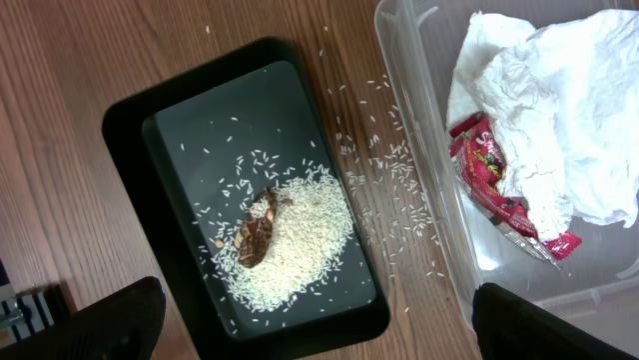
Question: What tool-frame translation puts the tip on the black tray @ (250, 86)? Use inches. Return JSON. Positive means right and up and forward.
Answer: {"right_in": -2.5, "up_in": 0.8, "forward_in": 9.2}

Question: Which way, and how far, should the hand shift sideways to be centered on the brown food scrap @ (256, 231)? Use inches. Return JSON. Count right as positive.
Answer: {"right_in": -2.3}

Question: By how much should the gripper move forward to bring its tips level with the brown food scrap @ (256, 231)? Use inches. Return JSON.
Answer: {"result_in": 6.8}

